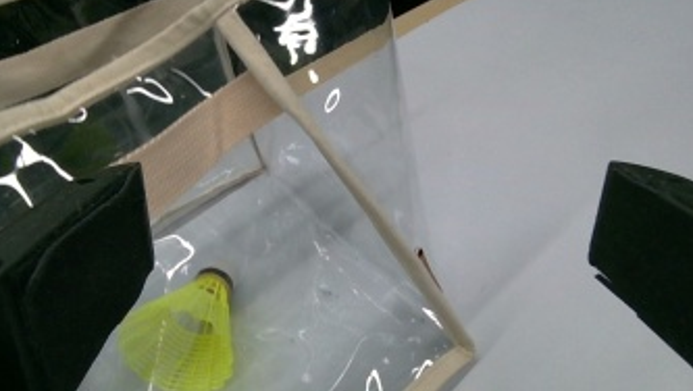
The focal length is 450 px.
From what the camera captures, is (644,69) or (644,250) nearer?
(644,250)

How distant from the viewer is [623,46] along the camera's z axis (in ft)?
1.469

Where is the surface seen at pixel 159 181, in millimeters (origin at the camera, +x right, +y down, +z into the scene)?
(-72, -5, 172)

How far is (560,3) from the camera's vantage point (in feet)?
1.791

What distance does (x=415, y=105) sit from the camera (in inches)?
17.33

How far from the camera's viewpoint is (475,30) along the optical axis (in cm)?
53.6

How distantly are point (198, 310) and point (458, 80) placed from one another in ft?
1.085

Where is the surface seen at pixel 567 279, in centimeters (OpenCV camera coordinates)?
(13.0, 4.9, 26.9)

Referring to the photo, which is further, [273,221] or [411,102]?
[411,102]

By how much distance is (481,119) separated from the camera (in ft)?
1.321

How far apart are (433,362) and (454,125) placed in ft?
0.734

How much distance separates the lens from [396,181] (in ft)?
1.184

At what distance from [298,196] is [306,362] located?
0.146 meters

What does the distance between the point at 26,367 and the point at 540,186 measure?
328mm

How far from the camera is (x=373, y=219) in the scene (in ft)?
0.703

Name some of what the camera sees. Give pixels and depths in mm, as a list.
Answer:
- yellow shuttlecock (184,335): 283 mm

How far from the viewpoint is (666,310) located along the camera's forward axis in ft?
0.254

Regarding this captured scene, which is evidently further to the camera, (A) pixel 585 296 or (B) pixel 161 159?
(A) pixel 585 296
